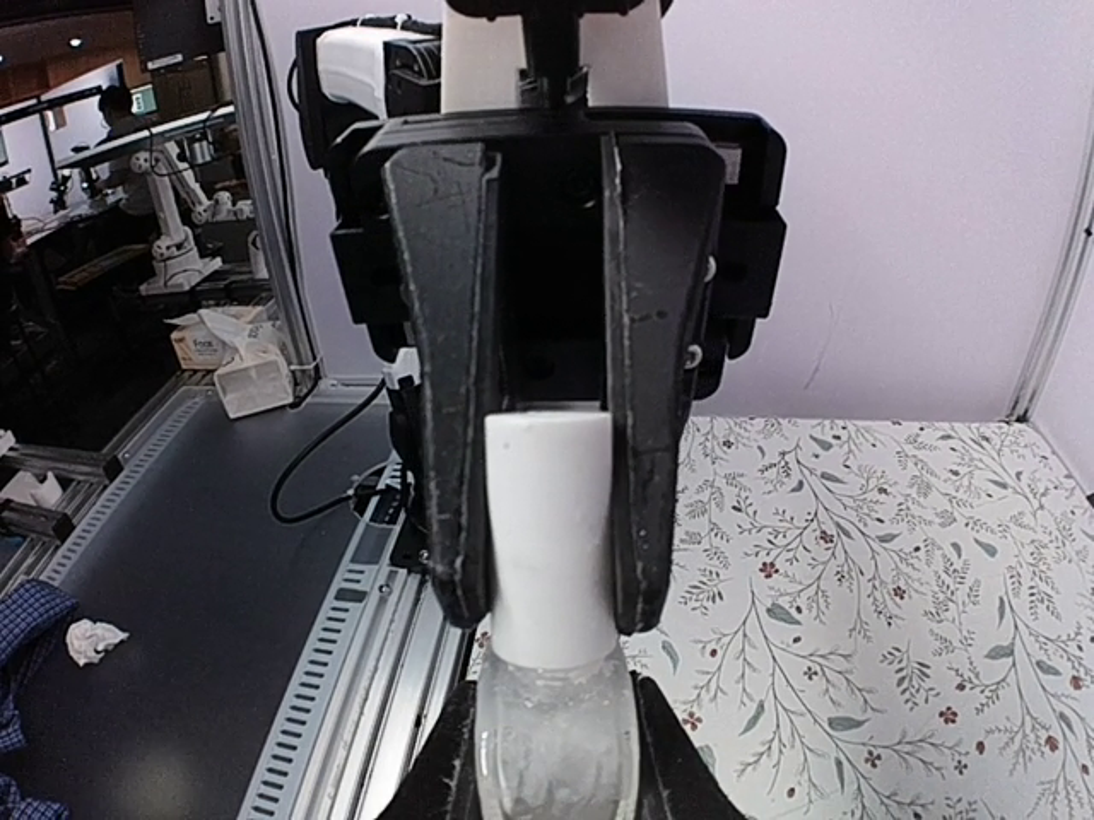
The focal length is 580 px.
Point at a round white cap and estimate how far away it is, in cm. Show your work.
Position in the image: (549, 460)
Opposite edges: (495, 542), (607, 538)
Span in pixels = √((607 - 495)² + (542 - 538)²) = 112 px
True span ≈ 1.3 cm
Distance = focal length × true span / span in pixels = 580 × 1.3 / 112 = 6.7 cm
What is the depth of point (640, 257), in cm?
8.2
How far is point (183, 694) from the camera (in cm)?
37.3
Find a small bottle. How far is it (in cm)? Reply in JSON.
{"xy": [556, 725], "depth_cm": 6.2}
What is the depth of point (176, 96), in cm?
292.4
